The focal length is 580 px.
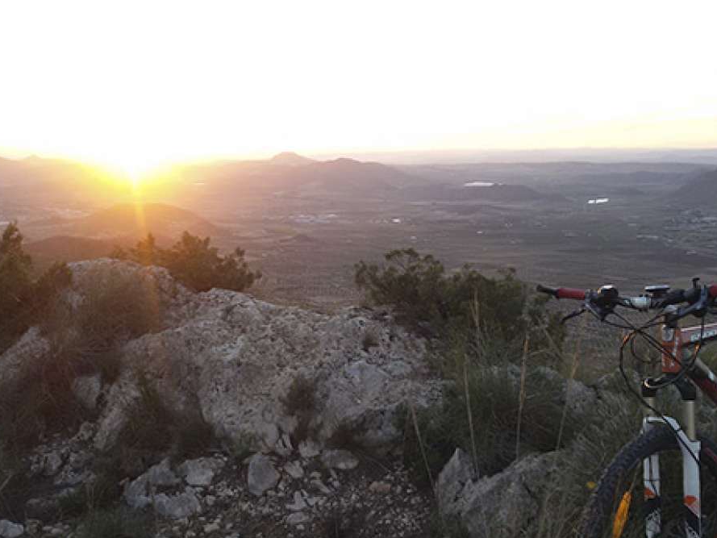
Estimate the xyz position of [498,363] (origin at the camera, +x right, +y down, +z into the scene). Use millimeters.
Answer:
(1146, 780, 4691)

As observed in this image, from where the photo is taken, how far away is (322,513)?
388cm

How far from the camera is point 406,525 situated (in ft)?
11.9

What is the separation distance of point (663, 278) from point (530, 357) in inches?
2022

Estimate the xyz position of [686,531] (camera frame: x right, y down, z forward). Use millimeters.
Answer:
(1348, 1081, 2304)

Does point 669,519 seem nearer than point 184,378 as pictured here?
Yes

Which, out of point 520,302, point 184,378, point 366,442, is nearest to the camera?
point 366,442

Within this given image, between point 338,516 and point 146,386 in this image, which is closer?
point 338,516

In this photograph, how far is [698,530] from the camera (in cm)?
228

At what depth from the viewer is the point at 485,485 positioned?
3.39 metres

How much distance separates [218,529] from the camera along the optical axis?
3790 millimetres

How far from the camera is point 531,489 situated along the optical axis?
122 inches

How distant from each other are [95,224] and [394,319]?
67.8m

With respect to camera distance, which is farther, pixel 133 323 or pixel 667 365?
pixel 133 323

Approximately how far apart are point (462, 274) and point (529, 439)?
9.48ft

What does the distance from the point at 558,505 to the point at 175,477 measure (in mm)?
2904

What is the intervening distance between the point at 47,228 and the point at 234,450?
244 ft

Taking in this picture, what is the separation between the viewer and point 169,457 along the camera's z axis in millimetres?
4517

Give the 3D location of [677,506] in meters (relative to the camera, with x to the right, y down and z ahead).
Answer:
(1.43, 1.06, 2.52)

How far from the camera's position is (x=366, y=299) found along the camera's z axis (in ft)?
21.3

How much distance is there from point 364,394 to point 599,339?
4629 millimetres

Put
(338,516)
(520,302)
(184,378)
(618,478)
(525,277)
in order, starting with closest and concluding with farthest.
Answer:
(618,478) → (338,516) → (184,378) → (520,302) → (525,277)

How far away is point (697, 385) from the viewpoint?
2.71m
